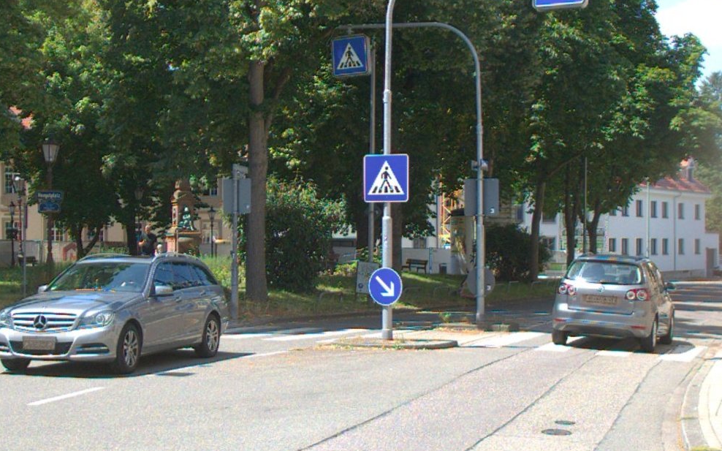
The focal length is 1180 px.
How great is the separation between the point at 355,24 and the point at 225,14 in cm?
287

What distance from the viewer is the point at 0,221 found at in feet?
242

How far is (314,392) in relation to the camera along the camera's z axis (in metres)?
12.6

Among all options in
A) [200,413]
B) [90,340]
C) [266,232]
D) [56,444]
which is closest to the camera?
[56,444]

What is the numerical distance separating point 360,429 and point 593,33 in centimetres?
4036

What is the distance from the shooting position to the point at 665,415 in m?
11.9

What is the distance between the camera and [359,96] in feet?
118

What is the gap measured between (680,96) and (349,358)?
132ft

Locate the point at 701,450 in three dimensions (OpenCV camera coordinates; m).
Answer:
(2.63, 1.67, 9.35)

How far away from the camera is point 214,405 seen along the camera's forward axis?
11517mm

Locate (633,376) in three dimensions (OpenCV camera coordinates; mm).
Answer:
(3581, 1891, 15840)

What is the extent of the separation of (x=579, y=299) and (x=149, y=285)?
743 centimetres

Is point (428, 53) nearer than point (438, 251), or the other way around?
point (428, 53)

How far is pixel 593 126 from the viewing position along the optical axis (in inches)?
1935

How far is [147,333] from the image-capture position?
14.9m

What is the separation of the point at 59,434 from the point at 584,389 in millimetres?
6640

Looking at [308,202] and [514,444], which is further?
[308,202]

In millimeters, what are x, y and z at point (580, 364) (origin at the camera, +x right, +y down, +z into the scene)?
(3142, 1908, 17215)

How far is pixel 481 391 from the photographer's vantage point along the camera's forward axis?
13.2 metres

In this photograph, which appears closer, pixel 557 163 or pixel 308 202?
pixel 308 202

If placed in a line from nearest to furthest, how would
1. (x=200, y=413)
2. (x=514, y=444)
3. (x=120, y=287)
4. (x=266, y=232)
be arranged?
(x=514, y=444), (x=200, y=413), (x=120, y=287), (x=266, y=232)

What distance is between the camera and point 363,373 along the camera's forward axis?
14.4m

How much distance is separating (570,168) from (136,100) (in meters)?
38.3
